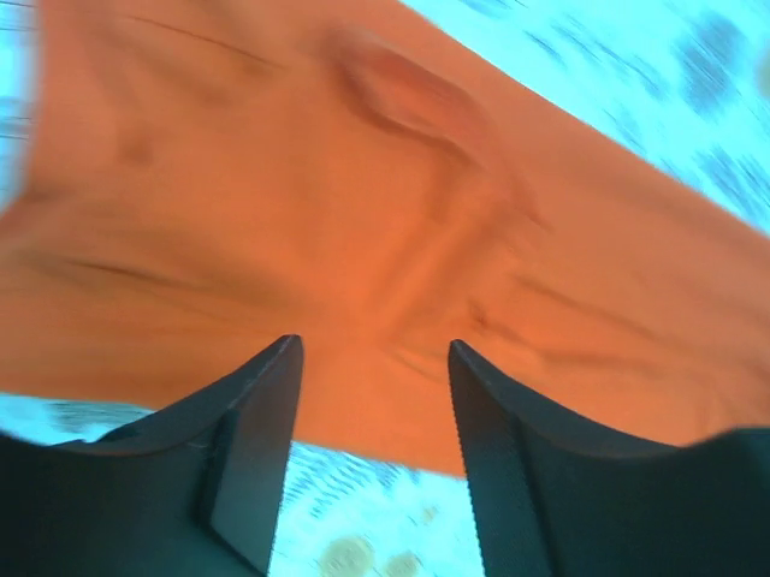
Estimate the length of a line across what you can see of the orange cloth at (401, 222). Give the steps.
Physical size ≈ 23.0 cm
Endpoints: (360, 454), (437, 29)
Size in pixels = √((437 − 360)² + (454 − 29)²) = 432 px
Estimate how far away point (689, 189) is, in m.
0.312
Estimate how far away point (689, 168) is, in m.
0.309
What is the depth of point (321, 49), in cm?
21.2
